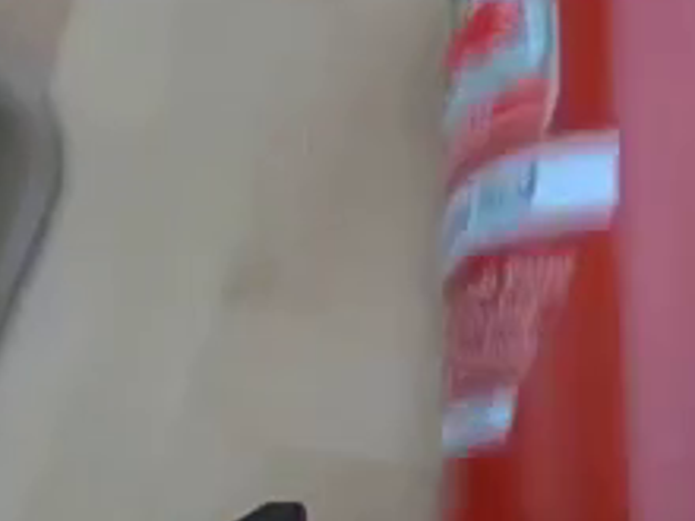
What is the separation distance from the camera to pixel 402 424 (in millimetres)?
165

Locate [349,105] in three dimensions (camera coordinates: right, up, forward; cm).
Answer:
(0.1, 2.7, 19.0)

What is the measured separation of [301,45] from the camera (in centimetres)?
19.7

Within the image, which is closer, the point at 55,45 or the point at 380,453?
the point at 380,453

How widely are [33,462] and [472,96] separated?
0.324ft

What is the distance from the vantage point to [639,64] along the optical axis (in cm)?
12.3

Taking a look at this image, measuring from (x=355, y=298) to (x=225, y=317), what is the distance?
23mm

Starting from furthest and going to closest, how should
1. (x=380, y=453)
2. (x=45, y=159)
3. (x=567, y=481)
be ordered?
(x=45, y=159)
(x=380, y=453)
(x=567, y=481)

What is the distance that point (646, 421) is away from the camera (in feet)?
0.351

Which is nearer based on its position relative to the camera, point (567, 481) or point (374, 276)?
point (567, 481)

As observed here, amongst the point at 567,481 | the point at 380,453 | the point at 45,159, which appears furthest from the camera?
the point at 45,159

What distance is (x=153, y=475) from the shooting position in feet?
0.564

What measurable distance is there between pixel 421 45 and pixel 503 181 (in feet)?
0.237

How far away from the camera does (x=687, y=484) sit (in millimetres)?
104

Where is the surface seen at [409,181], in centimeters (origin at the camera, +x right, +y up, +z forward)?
(1.1, 1.3, 18.1)

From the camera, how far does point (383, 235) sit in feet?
0.586

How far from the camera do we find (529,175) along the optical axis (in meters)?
0.123

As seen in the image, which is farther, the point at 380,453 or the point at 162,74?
the point at 162,74

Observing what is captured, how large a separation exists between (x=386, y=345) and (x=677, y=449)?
72 millimetres

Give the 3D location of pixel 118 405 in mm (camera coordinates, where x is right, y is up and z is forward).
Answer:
(-38, -25, 178)

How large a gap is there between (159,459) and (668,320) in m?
0.095

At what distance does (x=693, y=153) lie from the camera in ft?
0.388

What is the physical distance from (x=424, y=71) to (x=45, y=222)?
0.074 m
